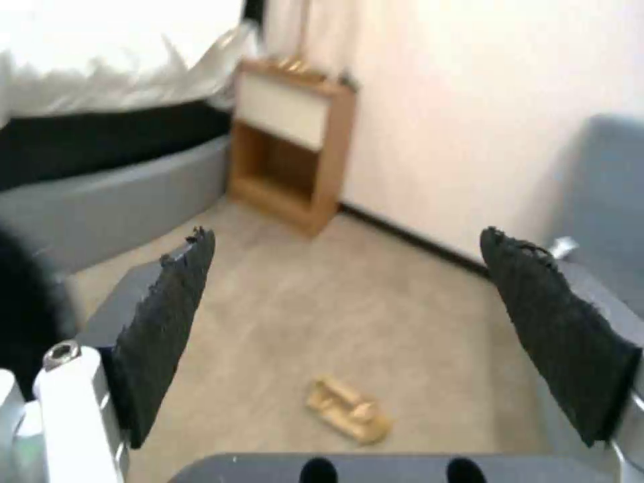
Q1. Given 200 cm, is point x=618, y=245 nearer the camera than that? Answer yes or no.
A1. Yes

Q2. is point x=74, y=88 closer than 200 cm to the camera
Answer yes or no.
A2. Yes

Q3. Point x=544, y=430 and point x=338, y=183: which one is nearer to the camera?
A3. Point x=544, y=430

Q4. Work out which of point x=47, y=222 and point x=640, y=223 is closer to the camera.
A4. Point x=47, y=222

